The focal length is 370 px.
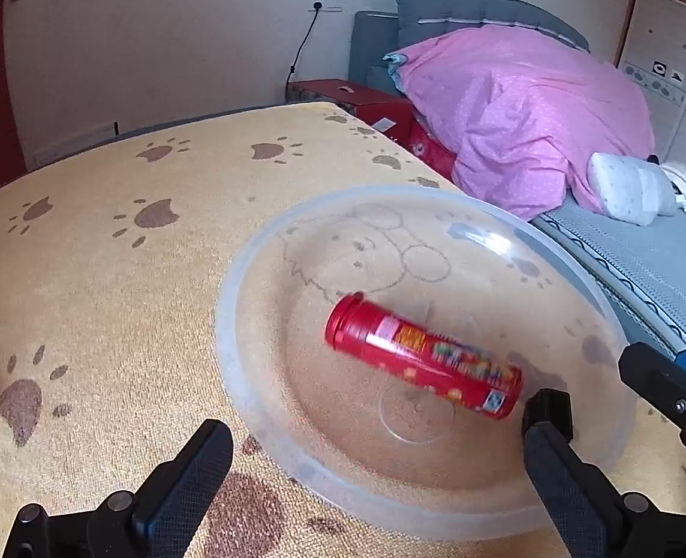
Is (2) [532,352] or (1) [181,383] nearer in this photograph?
(1) [181,383]

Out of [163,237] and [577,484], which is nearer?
[577,484]

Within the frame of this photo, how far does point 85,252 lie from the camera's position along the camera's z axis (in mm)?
233

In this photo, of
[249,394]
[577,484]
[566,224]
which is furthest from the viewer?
[566,224]

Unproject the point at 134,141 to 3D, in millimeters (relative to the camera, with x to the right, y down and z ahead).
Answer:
(-259, -175, 384)

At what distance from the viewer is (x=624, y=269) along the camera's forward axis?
0.826 metres

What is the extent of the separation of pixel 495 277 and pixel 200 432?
21.6 centimetres

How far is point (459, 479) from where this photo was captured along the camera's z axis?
5.49 inches

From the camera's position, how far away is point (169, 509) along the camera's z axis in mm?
65

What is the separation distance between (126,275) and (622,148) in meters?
1.613

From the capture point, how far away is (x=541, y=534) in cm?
11.8

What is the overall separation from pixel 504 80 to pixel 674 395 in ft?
3.907

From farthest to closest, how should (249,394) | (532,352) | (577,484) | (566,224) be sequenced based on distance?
(566,224)
(532,352)
(249,394)
(577,484)

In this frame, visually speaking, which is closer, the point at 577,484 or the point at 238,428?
the point at 577,484

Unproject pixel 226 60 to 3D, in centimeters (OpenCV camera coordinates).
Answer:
(-50.6, -93.5, 132.2)

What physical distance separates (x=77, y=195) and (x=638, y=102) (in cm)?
238.3

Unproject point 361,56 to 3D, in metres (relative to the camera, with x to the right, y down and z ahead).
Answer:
(0.062, -1.057, 1.520)

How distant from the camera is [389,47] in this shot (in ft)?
4.833

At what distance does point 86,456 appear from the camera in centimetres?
13.0

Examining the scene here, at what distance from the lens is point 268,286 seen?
199mm

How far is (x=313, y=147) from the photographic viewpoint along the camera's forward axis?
1.231 feet

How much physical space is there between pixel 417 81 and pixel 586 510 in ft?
5.024

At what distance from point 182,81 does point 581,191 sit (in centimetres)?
156.0
